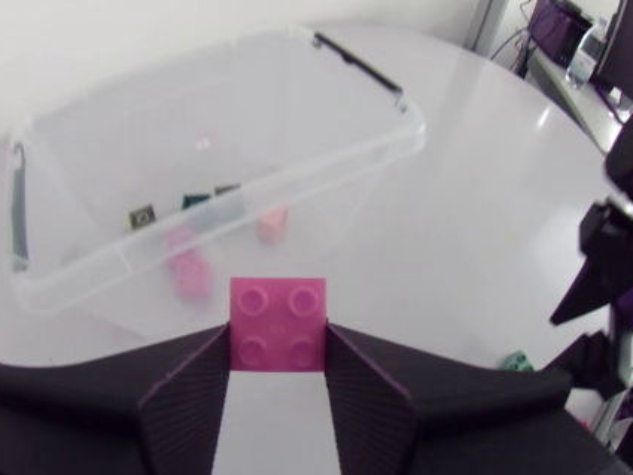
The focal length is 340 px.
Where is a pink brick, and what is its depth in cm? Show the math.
Location: (277, 316)
Endpoints: (228, 324), (325, 324)
Span in the image = 325 − 228 = 97 px
Actual span ≈ 3.0 cm
Distance = focal length × actual span / span in the image = 340 × 3.0 / 97 = 10.5 cm
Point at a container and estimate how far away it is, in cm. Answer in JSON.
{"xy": [97, 164], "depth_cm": 28.3}
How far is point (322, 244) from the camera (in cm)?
35.0
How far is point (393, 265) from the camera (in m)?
0.34
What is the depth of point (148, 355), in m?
0.07
